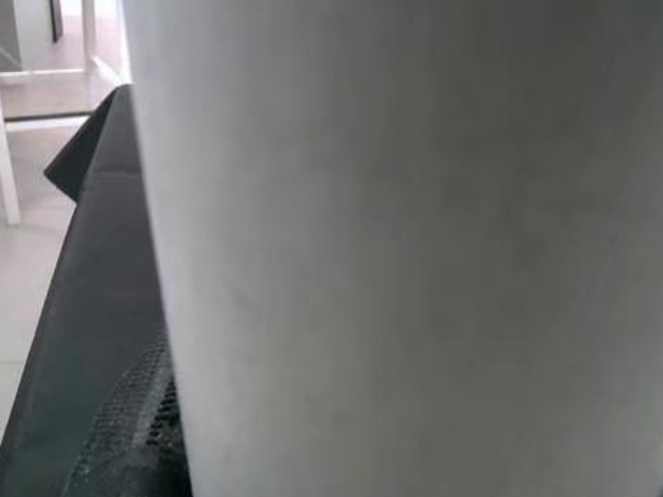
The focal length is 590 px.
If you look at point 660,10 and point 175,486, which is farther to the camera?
point 175,486

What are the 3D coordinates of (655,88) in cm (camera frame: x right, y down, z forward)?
(2.4, -1.2, 4.4)

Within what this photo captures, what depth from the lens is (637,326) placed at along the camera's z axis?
0.05 meters

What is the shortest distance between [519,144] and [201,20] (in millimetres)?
27

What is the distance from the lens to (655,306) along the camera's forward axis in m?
0.05

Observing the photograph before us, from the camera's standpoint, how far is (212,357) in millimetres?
59

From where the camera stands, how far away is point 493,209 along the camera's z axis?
0.05m

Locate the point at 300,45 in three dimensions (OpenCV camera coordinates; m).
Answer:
(-0.002, -0.016, 0.044)

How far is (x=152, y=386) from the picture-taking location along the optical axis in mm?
68

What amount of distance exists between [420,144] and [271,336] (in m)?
0.02

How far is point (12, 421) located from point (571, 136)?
0.22 m

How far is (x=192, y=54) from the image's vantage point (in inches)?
1.84

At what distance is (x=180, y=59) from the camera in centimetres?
4.8

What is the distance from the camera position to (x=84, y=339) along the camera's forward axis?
239mm

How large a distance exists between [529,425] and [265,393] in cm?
2.5

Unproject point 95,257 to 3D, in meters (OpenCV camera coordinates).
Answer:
(-0.115, 0.004, 0.281)

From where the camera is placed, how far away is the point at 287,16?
4.3 cm

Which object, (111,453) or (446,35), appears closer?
(446,35)

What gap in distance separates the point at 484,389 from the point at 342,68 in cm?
3.2

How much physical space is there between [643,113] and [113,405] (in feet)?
0.20

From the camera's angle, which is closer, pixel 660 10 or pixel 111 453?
pixel 660 10
